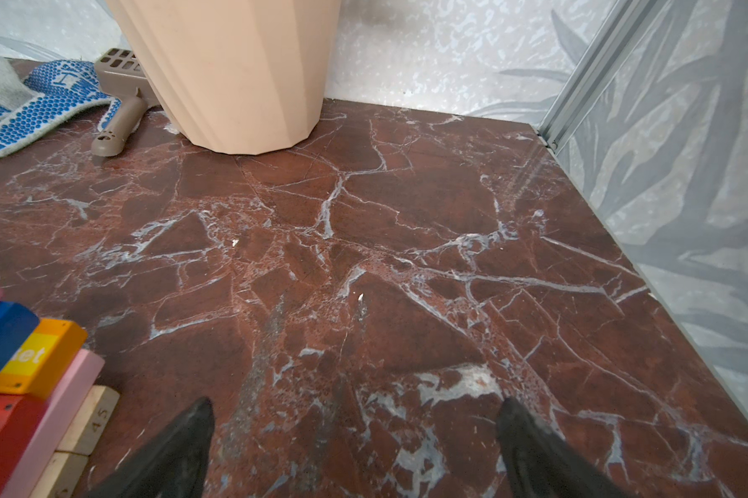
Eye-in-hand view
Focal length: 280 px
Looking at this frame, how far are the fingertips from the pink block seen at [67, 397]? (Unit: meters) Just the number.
0.12

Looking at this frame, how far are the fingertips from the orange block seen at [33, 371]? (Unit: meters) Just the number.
0.12

